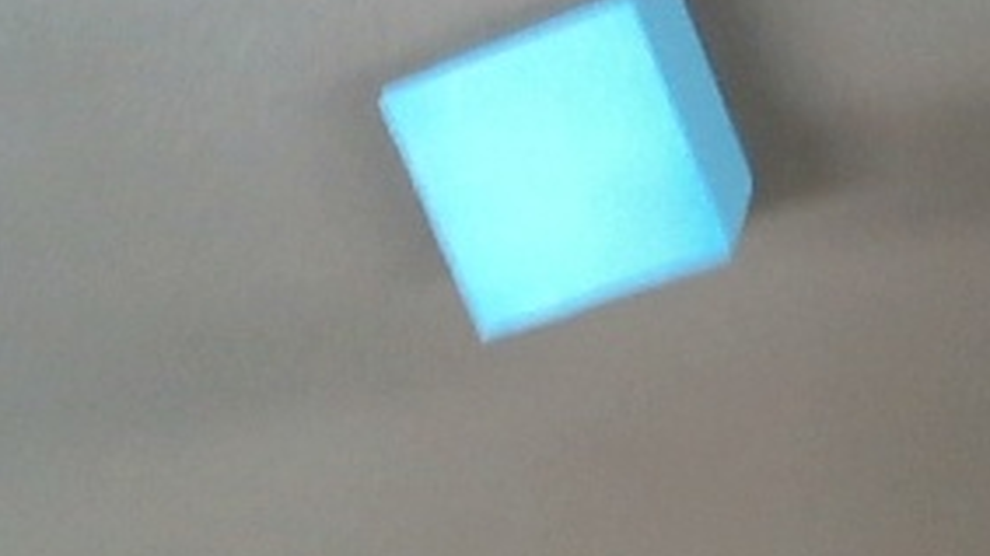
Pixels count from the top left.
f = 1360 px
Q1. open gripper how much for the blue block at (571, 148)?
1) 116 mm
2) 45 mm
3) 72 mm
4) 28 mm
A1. 3

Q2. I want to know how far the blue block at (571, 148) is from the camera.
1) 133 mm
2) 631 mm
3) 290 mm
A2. 3

